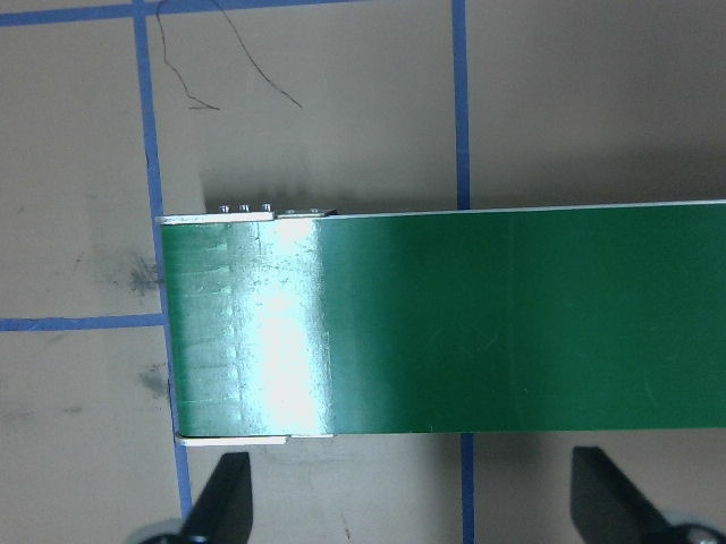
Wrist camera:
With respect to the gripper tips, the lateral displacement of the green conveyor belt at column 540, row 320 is 104 mm to the right.
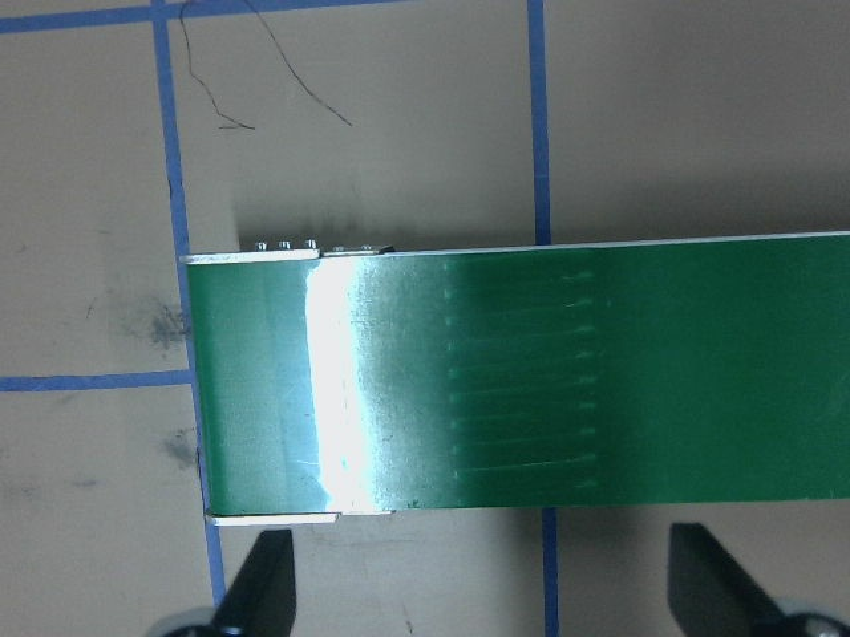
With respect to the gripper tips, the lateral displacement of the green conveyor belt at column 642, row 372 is 108 mm to the right.
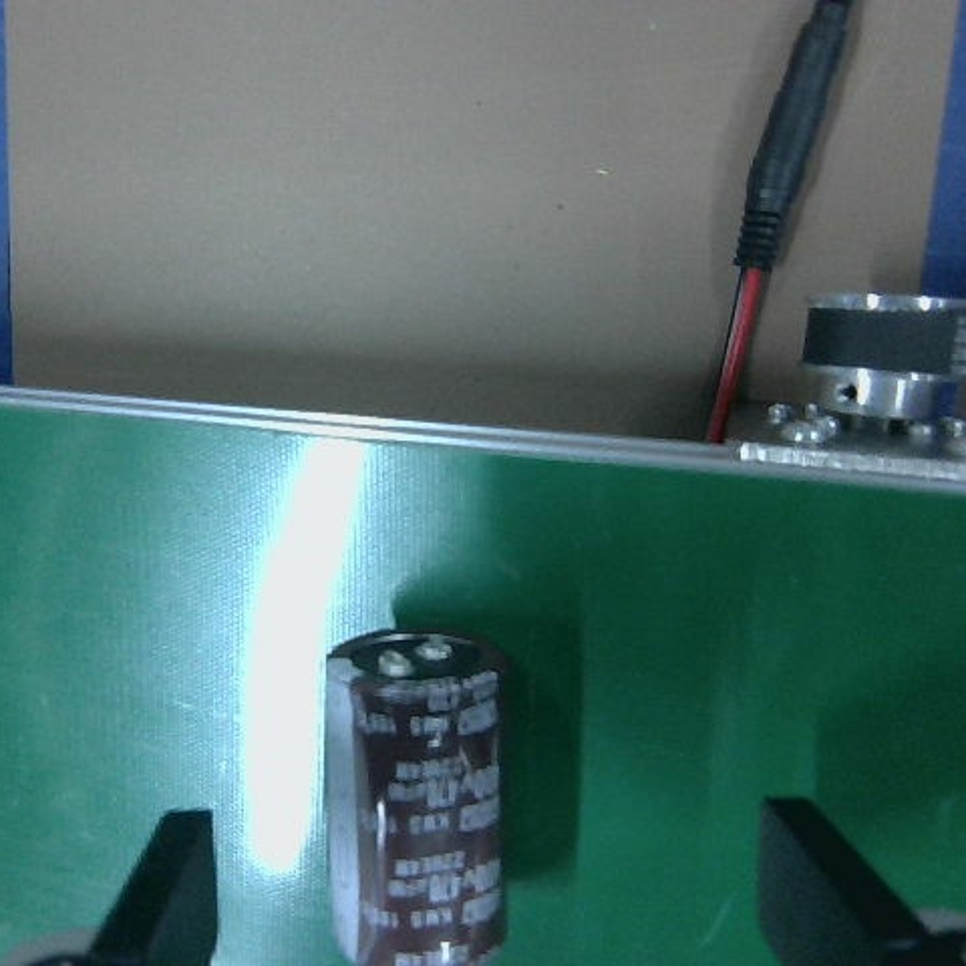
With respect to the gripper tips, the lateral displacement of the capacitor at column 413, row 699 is 12 mm to the left.
